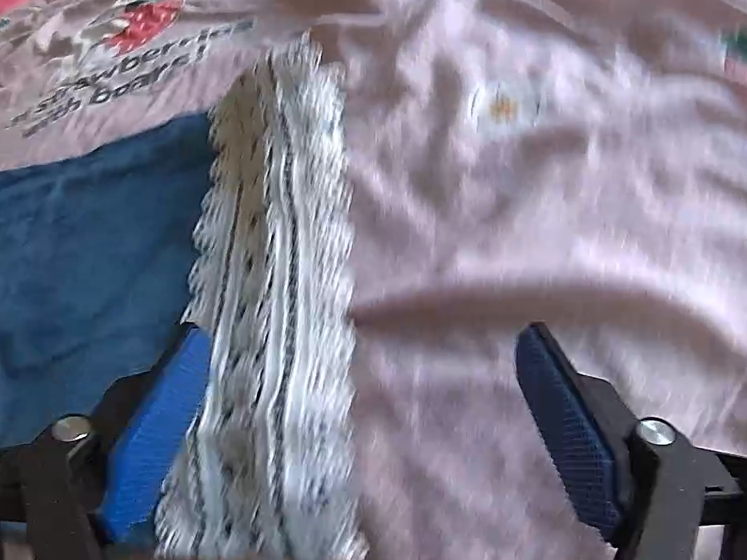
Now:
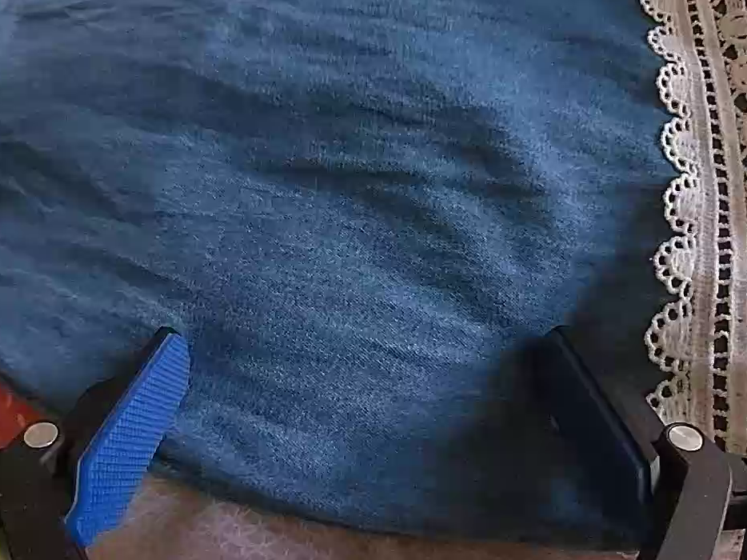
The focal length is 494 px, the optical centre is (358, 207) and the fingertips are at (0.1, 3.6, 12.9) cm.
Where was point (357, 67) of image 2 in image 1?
[48, 307]
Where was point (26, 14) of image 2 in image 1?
out of view
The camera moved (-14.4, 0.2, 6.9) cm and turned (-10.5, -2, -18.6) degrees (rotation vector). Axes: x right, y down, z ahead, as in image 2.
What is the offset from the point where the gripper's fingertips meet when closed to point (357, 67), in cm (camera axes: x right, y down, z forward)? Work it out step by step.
Match in image 1: (48, 307)
Lens distortion: too large to triangulate
Estimated depth ~ 13.6 cm
Right of the camera = (x - centre x) * depth / focal length = (357 - 358) * 13.6 / 494 = 0.0 cm
Down from the camera = (y - centre y) * depth / focal length = (67 - 207) * 13.6 / 494 = -3.9 cm
From the fingertips = (right, down, depth) - fingertips = (0.0, -3.9, 13.6) - (0.1, 3.6, 12.9) = (-0.1, -7.5, 0.7) cm
Would closing now pinch that exact spot? no
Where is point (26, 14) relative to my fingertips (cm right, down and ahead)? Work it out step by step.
Match in image 1: out of view, so can't triangulate
Estimated depth ~ 19.7 cm
Right of the camera ~ -17.0 cm
Down from the camera ~ -9.9 cm
From the fingertips = (right, down, depth) - fingertips = (-17.0, -9.9, 19.7) - (0.1, 3.6, 12.9) = (-17.1, -13.5, 6.8) cm
Would closing now pinch that exact spot? no
